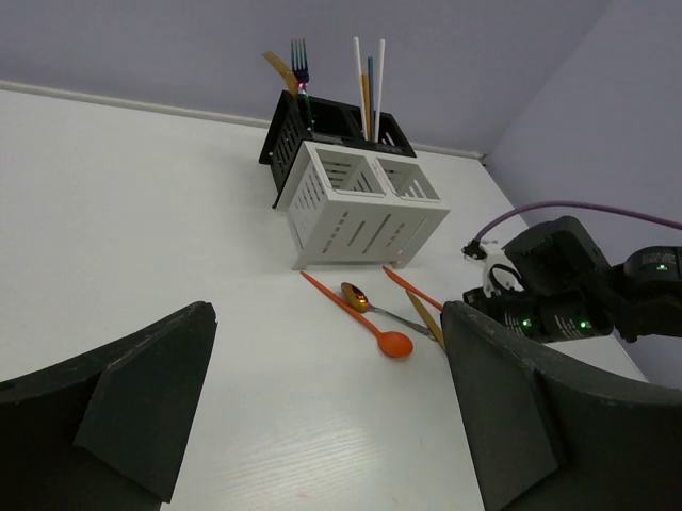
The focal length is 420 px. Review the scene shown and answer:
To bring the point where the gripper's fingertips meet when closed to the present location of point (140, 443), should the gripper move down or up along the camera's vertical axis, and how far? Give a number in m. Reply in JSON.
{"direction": "down", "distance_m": 0.026}

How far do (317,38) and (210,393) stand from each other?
568 mm

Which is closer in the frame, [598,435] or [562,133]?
[598,435]

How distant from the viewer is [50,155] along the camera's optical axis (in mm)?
508

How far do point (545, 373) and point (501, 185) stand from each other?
1032 mm

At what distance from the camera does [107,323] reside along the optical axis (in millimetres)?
408

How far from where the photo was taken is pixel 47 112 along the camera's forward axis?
55.2cm

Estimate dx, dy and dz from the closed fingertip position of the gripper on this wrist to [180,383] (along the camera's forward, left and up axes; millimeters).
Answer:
(-31, 41, -19)

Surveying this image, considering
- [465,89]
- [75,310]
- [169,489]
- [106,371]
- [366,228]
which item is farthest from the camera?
[465,89]

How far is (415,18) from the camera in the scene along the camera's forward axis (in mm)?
701

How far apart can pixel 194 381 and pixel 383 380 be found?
39.2 centimetres

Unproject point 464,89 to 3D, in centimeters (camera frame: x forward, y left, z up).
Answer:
(86.1, -24.9, 35.6)

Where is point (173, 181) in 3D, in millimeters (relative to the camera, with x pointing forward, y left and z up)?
(563, 232, 108)

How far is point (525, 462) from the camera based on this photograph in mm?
85

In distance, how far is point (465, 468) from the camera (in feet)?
1.53

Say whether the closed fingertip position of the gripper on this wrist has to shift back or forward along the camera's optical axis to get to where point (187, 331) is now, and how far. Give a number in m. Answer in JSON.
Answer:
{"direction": "back", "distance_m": 0.026}

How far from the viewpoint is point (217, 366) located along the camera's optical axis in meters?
0.43

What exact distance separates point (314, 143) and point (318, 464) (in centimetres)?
36.7

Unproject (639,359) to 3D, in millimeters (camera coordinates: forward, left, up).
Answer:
(764, -548, -182)

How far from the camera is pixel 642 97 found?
759mm

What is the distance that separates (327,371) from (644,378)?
60.0cm

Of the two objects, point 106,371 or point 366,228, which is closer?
point 106,371

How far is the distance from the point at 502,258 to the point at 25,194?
540 millimetres

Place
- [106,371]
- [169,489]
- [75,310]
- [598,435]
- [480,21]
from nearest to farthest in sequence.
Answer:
[598,435] < [106,371] < [169,489] < [75,310] < [480,21]

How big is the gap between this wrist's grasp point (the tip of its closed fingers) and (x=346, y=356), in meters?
0.36

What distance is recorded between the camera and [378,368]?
0.51 meters
